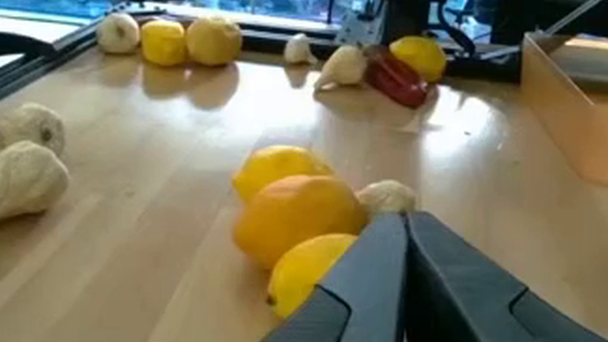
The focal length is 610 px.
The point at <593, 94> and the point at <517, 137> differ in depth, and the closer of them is the point at <517, 137>.
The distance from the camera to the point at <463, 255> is 8.4 cm.
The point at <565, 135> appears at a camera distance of 53.6 cm.
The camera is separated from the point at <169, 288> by 35.1 cm.
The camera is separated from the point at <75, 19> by 354.0 cm.
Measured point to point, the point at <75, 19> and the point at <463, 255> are 380.8 cm apart.
